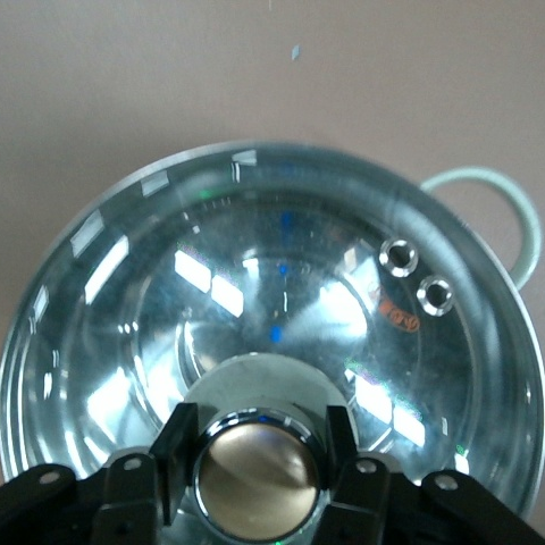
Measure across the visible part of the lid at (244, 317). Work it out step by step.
True size ≈ 23.2 cm
Edges: (22, 302), (534, 338)
Size in the image = √((534 − 22)² + (338 − 302)²) = 513 px
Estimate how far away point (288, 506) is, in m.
0.146
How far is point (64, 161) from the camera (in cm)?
31.4
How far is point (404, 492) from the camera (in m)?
0.112
